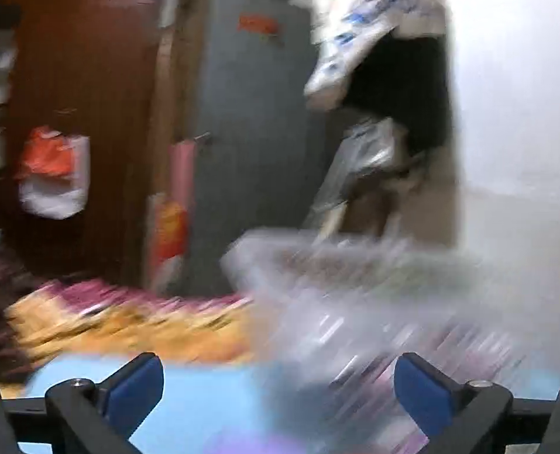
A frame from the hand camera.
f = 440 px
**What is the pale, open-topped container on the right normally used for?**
Holding or storing things

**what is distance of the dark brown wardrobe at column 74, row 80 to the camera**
2.09 meters

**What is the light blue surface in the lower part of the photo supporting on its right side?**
A whitish, see-through plastic tub is on the blue surface.

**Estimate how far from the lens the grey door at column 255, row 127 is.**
2.72 meters

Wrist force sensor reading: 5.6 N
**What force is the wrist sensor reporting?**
The wrist sensor is reporting a force of 5.6 N.

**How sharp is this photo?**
The photo is quite blurry, with smeared edges on most things beyond the gripper.

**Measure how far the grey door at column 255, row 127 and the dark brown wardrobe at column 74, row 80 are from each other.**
1.16 meters

